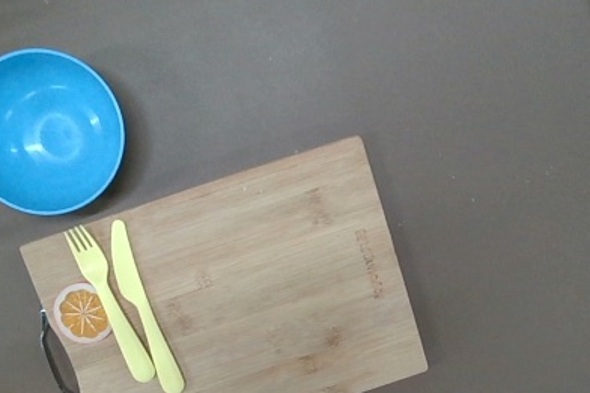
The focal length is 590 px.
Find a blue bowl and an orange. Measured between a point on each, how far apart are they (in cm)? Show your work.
Blue bowl: pixel (41, 121), depth ≈ 51.3 cm
Orange: pixel (82, 319), depth ≈ 54.1 cm
Difference across the image ≈ 18.1 cm
Depth difference = 54.1 − 51.3 = 2.8 cm
Straight-line distance = √(difference across the image² + depth difference²) = √(18.1² + 2.8²) = 18.3 cm
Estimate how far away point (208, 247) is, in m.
0.540
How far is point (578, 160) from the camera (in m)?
0.557
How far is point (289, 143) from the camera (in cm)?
54.2
